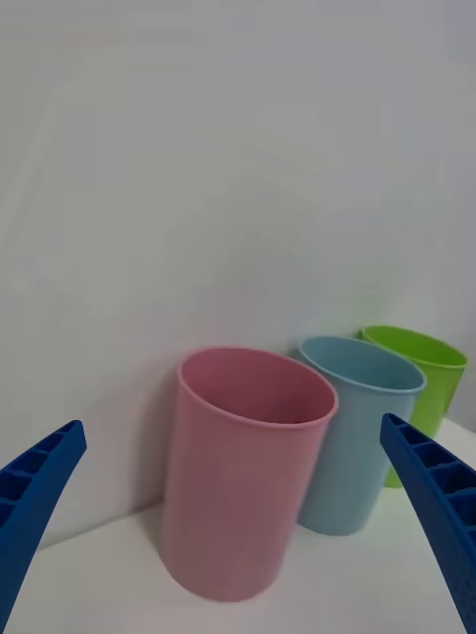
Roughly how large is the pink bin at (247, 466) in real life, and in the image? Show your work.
Real span ≈ 26.8 cm
Edges: (232, 601), (262, 350)
Span in pixels = √((262 - 232)² + (601 - 350)²) = 253 px
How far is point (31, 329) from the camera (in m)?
0.34
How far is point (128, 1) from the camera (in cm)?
29.9
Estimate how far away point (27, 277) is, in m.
0.32
